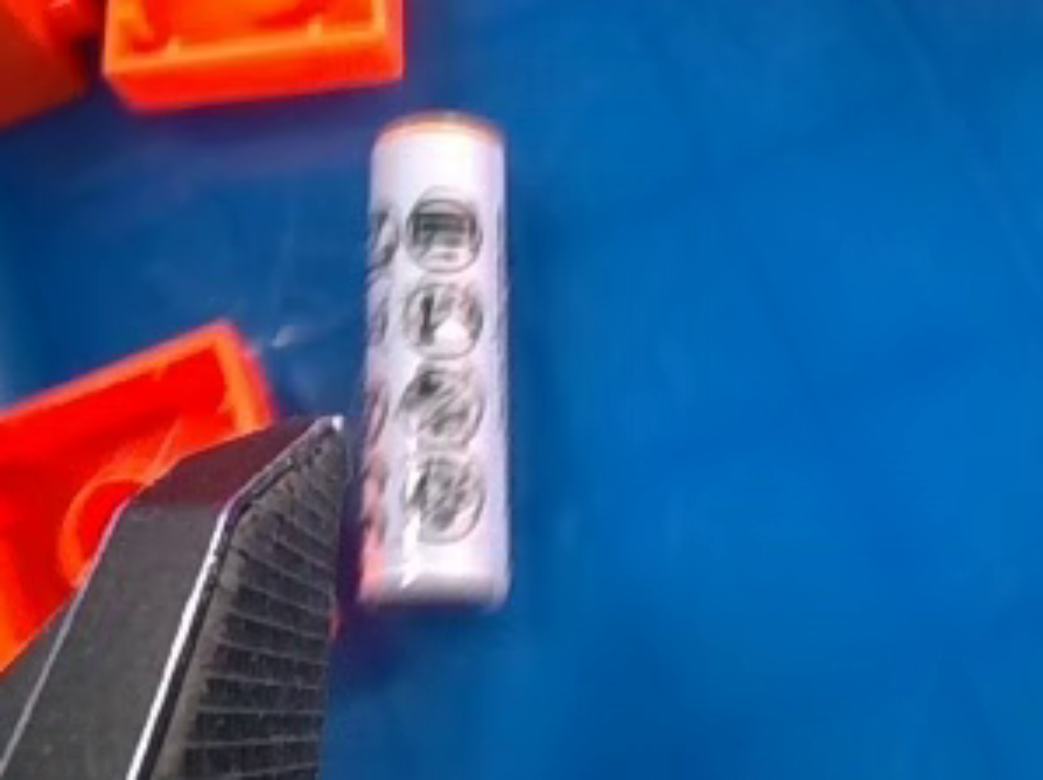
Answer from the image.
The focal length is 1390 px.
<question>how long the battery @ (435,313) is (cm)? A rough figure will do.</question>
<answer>5 cm</answer>
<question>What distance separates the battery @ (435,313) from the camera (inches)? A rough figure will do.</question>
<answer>5 in</answer>
